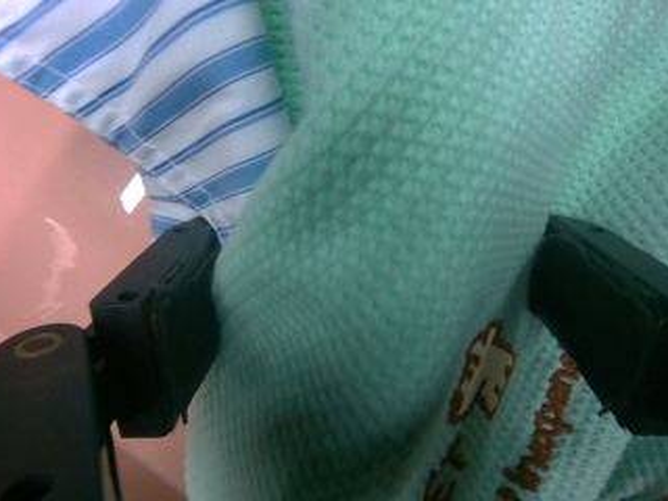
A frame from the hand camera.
<question>what is distance of the surface at [120, 391] to the camera
A rough figure will do.</question>
<answer>0.07m</answer>
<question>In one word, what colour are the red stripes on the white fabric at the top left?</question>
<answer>Blue</answer>
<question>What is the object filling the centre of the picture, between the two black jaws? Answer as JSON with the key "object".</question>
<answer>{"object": "green textured cloth"}</answer>
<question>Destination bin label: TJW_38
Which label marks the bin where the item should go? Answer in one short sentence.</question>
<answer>The item should go in the bin labelled TJW_38.</answer>
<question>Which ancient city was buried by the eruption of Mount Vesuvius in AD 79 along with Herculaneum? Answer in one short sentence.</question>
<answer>Pompeii was buried by that eruption.</answer>
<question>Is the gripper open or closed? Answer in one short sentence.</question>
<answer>The gripper is open, with its two jaws well apart.</answer>
